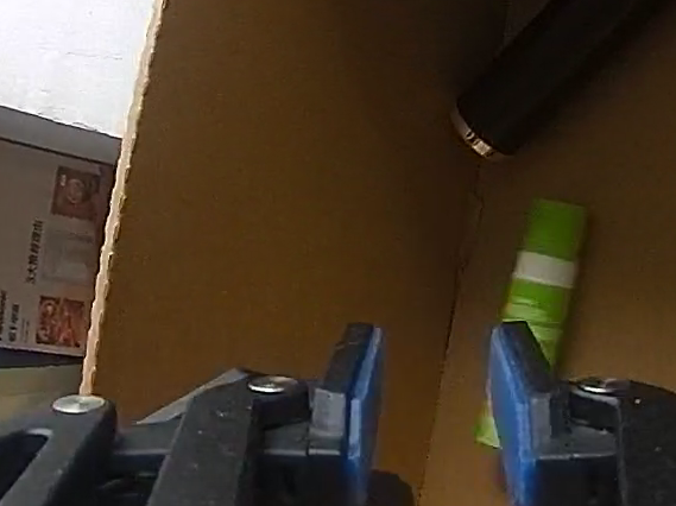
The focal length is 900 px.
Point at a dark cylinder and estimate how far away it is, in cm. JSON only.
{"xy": [577, 35], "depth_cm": 24.4}
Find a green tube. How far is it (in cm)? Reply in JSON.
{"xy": [545, 283], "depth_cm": 23.9}
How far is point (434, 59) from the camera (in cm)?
26.1
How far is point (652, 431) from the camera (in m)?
0.088
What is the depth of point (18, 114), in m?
1.029
